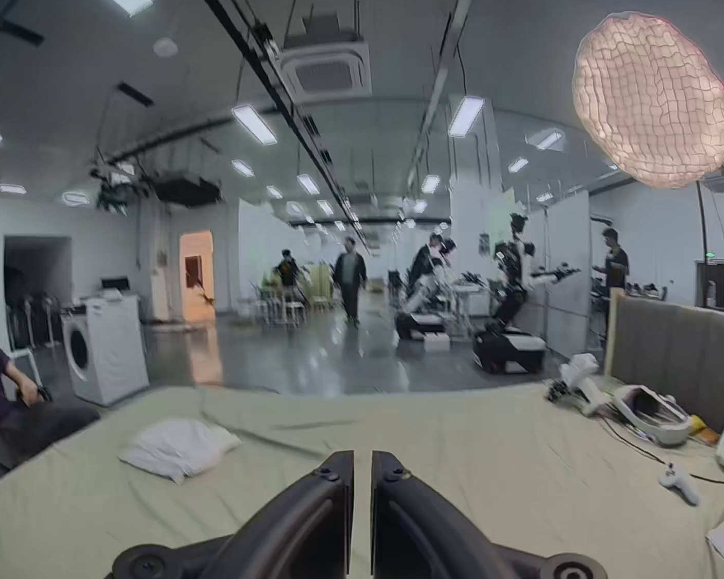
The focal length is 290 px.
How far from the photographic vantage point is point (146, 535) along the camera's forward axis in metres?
0.28

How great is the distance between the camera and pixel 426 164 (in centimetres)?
669.7

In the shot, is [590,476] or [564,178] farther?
[564,178]

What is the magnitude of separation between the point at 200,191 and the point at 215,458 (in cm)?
694.9

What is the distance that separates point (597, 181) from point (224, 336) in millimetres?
9438

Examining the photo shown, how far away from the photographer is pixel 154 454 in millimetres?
495

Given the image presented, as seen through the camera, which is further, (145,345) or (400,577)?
(145,345)

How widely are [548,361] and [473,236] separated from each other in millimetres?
3554

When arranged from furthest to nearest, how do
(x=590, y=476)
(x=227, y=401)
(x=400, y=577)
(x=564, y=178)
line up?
(x=564, y=178) → (x=227, y=401) → (x=590, y=476) → (x=400, y=577)

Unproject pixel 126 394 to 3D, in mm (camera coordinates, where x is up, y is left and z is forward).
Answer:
(-804, 2018, 1846)

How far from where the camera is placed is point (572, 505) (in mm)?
340

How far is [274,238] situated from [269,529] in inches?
294.72

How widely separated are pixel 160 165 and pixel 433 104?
19.864ft

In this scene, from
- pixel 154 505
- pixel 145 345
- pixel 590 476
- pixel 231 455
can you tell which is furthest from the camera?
pixel 145 345

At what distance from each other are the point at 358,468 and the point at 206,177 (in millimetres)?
7589

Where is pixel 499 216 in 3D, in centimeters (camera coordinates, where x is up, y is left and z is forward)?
(111.6, -197.6, 390.5)

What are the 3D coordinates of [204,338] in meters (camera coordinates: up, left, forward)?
(-0.759, 2.668, 4.456)

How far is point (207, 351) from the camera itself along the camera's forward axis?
3.63 metres

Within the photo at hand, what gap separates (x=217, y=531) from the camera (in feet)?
1.08

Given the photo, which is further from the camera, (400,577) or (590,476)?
(590,476)

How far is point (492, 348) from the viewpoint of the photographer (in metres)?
2.47

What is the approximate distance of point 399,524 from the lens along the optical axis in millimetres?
63

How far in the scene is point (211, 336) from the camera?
15.132ft
